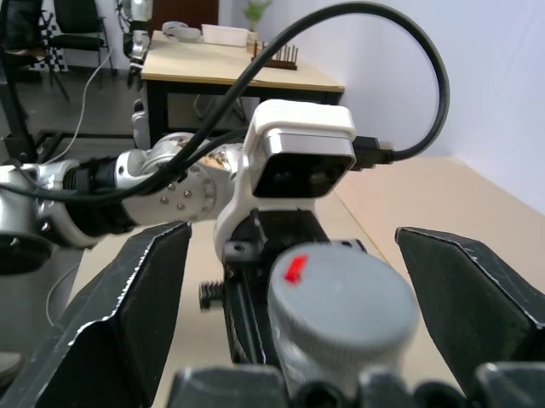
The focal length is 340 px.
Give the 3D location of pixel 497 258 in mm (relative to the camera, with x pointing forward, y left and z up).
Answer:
(72, -49, -12)

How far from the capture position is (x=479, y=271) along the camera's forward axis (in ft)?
0.227

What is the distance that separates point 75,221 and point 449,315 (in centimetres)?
25.2

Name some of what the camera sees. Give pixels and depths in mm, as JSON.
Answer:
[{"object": "lid", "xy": [342, 307], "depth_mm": 97}]

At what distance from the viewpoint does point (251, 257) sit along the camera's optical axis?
0.155 meters

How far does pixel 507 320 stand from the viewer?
0.061 metres

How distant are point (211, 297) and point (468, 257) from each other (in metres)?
0.138

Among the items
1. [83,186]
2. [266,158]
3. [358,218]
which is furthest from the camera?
[358,218]

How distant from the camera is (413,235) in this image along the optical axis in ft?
0.314

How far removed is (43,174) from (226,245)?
17.4 cm

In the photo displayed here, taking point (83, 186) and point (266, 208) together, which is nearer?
point (266, 208)

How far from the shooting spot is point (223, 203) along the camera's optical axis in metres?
0.252

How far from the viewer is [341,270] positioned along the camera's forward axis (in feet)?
0.365

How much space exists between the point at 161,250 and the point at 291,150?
75mm

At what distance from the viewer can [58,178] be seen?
9.63 inches

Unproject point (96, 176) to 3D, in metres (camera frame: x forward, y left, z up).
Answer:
(0.243, 0.125, 0.020)

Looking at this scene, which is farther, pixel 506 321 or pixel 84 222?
pixel 84 222

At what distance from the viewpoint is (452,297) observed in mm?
77
